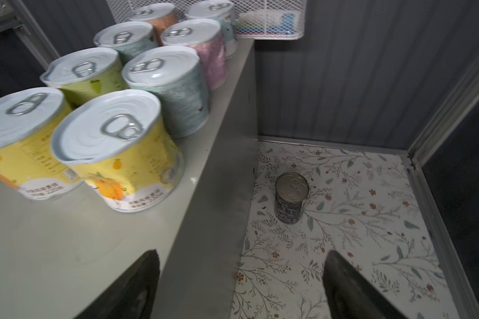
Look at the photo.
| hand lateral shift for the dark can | right by 10.8 cm |
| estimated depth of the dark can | 42.9 cm |
